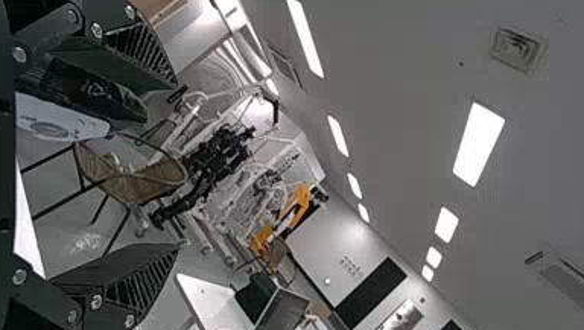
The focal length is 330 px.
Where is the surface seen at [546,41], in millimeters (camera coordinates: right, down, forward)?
(1401, -679, 1797)

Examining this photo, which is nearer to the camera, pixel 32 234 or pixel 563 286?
pixel 32 234

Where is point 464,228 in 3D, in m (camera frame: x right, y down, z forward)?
(2.362, 0.875, 4.499)

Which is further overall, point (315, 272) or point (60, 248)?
point (315, 272)

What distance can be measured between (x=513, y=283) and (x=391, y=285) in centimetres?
369.7

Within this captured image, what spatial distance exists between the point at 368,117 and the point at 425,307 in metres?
5.60

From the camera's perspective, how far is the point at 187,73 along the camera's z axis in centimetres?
498.9

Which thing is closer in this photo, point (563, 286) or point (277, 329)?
point (277, 329)

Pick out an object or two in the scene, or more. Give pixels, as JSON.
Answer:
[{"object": "pale band", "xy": [64, 123]}]

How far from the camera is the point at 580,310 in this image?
3531 millimetres

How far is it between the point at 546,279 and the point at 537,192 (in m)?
1.41

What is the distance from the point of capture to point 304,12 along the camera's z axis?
3.89m

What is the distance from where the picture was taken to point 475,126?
267.0cm

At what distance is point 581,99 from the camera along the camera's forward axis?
187.4cm

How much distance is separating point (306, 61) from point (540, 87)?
3.36 m

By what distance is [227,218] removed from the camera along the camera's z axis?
17.983 feet

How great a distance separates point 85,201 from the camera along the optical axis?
100.32 inches

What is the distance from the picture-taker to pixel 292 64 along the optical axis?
544.7 centimetres
